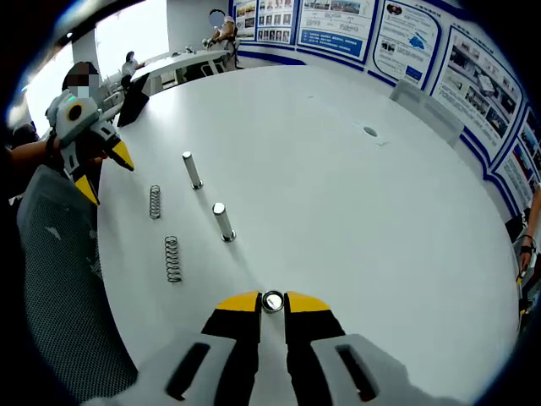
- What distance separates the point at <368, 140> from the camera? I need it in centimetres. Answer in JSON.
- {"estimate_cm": 34.5}
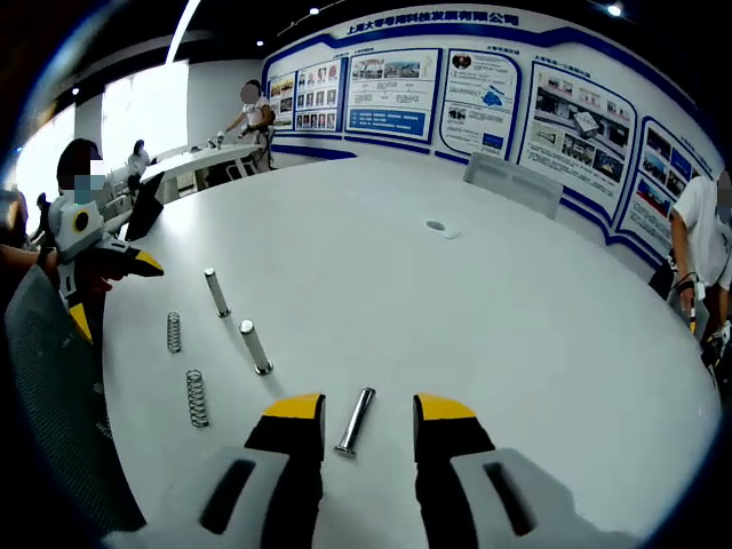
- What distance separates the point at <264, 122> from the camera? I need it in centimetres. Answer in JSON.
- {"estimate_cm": 198.8}
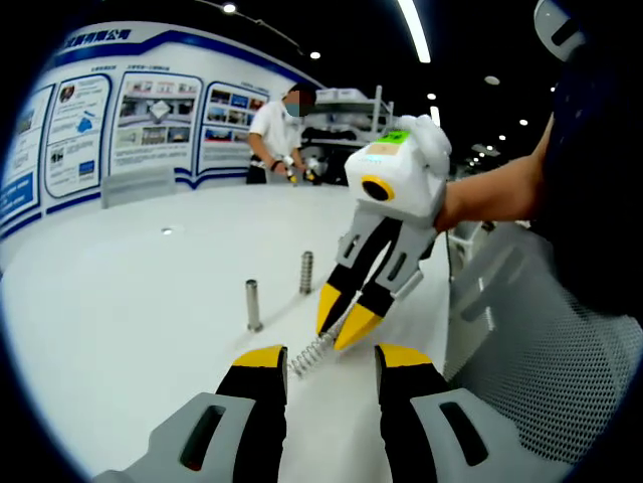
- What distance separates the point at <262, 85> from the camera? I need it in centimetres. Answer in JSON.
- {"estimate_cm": 218.1}
